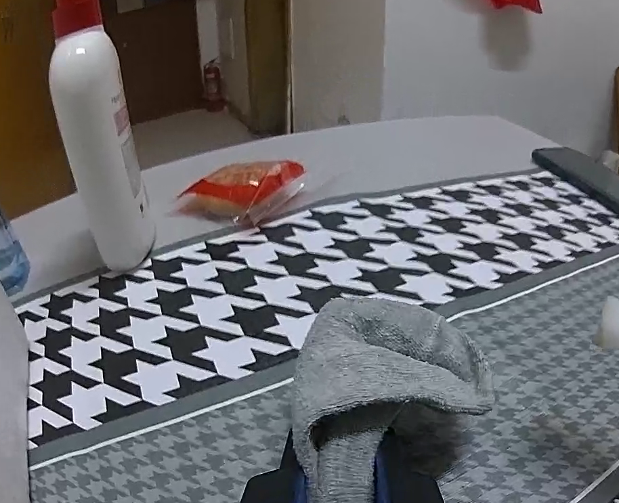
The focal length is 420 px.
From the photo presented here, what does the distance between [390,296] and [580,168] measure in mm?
280

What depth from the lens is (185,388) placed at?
16.9 cm

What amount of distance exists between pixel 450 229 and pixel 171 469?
0.717 feet

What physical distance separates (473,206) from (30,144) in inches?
76.92

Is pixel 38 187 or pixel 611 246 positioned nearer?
pixel 611 246

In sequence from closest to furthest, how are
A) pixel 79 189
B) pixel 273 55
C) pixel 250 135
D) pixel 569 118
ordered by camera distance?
pixel 79 189 → pixel 569 118 → pixel 273 55 → pixel 250 135

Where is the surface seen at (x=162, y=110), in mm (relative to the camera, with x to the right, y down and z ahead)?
(-1303, -1301, 3422)

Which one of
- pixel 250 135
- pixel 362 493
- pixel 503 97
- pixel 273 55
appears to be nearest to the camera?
pixel 362 493

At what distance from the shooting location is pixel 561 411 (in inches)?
5.75

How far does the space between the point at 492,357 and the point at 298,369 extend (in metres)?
0.105

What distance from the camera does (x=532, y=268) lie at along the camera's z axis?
9.09 inches

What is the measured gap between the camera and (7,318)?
0.565ft

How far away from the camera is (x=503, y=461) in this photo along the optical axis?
13.1 cm

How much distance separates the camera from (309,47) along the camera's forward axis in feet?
5.431

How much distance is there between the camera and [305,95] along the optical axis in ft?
6.056

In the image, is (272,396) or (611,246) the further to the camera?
(611,246)

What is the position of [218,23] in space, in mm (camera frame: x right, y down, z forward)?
(-787, -1978, 3129)

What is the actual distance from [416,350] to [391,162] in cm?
25.8

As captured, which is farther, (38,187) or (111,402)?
(38,187)

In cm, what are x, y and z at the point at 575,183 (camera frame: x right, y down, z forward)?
(24.4, -7.6, 33.2)

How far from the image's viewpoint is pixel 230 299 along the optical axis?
0.708ft

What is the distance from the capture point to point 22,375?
16.9 centimetres

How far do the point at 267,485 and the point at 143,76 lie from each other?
12.417 feet
